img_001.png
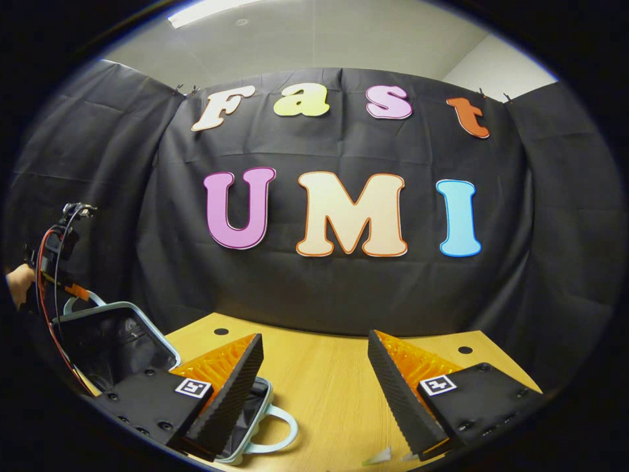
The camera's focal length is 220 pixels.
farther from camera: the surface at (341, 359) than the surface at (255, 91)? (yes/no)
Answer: No.
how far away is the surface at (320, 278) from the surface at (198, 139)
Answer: 89.0 cm.
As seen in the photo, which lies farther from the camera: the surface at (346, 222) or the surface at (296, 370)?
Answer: The surface at (346, 222).
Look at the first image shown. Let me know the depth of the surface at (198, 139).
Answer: 77.0 cm.
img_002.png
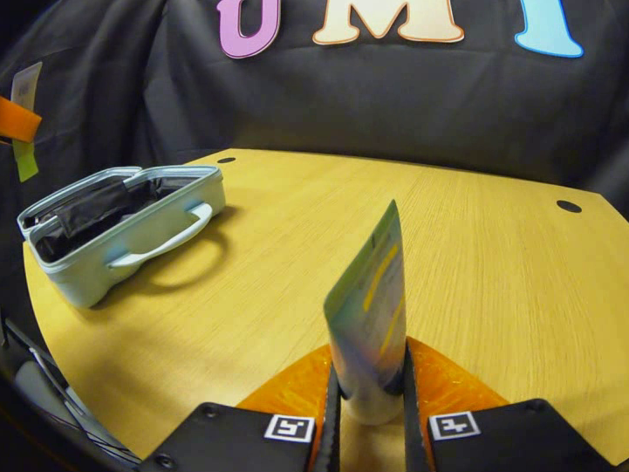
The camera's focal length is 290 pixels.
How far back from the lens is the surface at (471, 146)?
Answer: 53.6 cm.
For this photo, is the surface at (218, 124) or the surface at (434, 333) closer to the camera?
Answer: The surface at (434, 333).
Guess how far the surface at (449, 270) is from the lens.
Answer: 28.8 cm.
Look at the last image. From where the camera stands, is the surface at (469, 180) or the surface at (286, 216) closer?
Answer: The surface at (286, 216).
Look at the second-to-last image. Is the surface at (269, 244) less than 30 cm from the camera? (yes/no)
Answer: No.
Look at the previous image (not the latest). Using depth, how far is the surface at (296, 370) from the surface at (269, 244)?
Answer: 46.6 cm.
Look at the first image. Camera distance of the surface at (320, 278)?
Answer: 68.2 cm.
